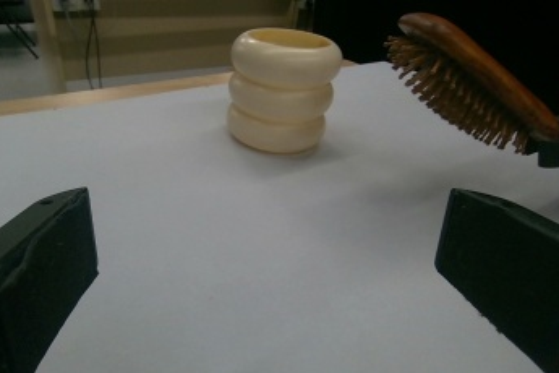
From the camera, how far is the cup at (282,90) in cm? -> 31.1
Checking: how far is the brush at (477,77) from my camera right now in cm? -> 22.6
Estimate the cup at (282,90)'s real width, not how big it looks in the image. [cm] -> 10.1
